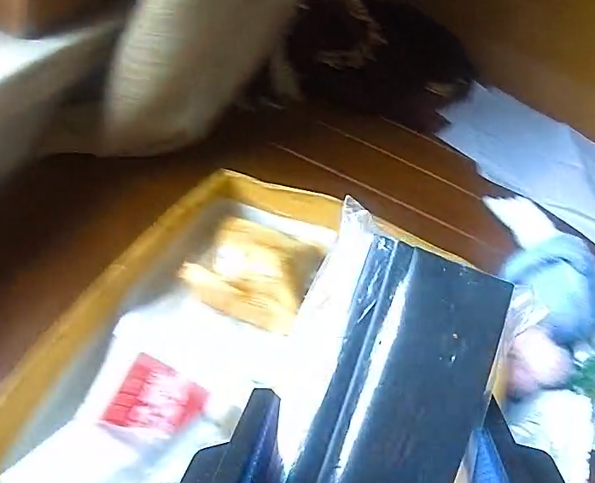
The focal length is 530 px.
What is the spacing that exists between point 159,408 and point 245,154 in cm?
23.7

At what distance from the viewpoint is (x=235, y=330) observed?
247mm

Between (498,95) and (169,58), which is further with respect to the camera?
(498,95)

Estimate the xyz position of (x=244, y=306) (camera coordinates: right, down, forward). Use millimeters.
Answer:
(-26, 32, 256)

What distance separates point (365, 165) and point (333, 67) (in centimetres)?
11.2

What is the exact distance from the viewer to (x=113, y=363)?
200mm

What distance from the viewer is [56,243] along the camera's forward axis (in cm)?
28.2

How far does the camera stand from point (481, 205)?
0.431 metres

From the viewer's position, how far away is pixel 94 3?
28.6 centimetres

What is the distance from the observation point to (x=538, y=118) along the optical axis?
0.606 metres

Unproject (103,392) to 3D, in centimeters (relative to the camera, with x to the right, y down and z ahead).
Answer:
(-7.5, 5.5, 18.4)

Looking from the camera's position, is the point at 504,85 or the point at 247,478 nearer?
the point at 247,478

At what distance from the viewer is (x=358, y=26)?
489mm

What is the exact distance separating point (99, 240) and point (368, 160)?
230 mm

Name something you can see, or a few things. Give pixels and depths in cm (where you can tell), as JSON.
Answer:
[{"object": "clear plastic bag", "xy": [396, 403]}, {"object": "yellow padded envelope", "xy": [254, 271], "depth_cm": 26.0}]

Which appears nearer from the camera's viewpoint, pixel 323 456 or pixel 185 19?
pixel 323 456

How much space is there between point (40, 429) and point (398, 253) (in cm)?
17.4

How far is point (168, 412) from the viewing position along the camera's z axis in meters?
0.189
